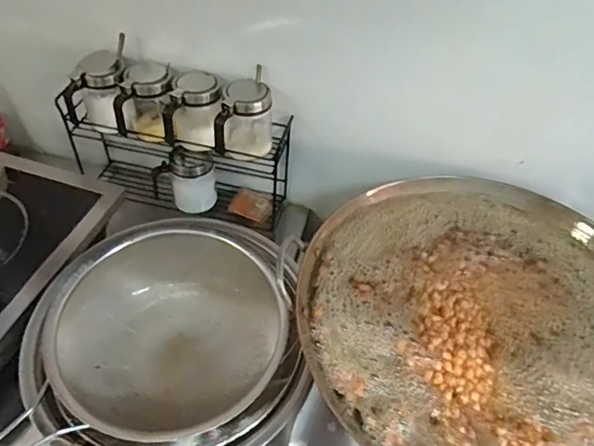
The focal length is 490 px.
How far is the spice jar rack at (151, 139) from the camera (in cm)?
83.4
